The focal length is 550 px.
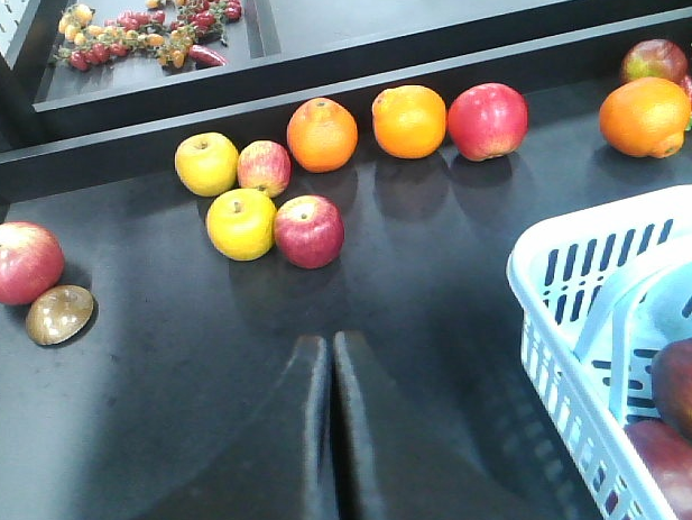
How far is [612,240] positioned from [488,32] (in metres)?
0.474

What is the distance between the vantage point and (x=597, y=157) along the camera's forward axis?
0.692 metres

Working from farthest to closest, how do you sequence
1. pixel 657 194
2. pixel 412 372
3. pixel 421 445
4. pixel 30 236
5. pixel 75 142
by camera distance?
pixel 75 142
pixel 30 236
pixel 412 372
pixel 657 194
pixel 421 445

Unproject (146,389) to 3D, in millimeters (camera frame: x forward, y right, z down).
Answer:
(551, -197, 127)

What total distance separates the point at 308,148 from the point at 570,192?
315 mm

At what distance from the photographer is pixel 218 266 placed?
64.5cm

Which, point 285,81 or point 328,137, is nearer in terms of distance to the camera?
point 328,137

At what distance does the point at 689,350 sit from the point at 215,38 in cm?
88.1

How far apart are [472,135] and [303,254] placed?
0.830 ft

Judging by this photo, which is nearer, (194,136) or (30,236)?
(30,236)

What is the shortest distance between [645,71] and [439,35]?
10.93 inches

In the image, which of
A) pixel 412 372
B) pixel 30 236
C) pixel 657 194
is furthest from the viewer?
pixel 30 236

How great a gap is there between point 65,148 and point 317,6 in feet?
1.806

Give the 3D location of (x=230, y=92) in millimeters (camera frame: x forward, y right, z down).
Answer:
(809, -171, -248)

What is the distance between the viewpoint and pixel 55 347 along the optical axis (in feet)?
1.945

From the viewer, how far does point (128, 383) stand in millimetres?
557

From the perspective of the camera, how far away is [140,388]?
0.552 m

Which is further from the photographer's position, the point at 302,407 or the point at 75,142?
the point at 75,142

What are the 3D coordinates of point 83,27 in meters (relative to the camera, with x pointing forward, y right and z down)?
(1.042, -0.506, -0.448)

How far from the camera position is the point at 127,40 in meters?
0.981

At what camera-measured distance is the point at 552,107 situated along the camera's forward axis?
76.6 centimetres

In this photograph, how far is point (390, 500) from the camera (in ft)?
0.205

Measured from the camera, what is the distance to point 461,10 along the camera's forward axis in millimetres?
948
